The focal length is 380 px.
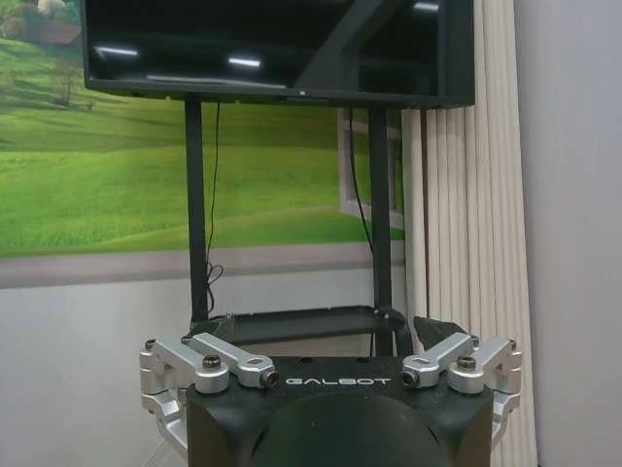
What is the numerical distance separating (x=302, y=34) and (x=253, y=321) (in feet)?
2.374

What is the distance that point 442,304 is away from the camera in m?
1.100

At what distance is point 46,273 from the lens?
3.392ft

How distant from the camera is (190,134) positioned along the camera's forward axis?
965mm

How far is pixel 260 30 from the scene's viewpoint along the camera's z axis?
87.6cm

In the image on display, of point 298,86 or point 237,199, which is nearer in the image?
point 298,86

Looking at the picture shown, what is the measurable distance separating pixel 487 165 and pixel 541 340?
0.550m

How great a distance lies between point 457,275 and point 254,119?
753 millimetres

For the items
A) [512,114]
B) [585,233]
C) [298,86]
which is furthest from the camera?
[512,114]

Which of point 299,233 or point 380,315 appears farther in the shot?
point 299,233

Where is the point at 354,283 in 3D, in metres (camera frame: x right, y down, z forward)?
(0.151, 0.146, 1.198)

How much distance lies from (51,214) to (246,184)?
0.536 metres

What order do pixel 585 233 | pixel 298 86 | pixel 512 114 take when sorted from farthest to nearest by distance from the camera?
1. pixel 512 114
2. pixel 585 233
3. pixel 298 86

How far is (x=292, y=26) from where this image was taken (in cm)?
89.2

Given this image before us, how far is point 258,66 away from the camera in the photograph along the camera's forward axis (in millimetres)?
880

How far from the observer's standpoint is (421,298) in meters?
1.099

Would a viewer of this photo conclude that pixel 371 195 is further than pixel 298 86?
Yes

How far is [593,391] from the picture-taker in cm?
98.6

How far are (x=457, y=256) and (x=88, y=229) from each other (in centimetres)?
104.9

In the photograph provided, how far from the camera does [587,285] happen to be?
985 mm

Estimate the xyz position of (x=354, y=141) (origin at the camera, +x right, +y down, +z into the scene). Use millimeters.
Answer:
(149, -297, 1181)

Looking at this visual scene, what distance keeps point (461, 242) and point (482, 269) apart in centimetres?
10.3

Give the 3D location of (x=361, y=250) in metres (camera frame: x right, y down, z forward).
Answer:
(0.172, 0.042, 1.197)
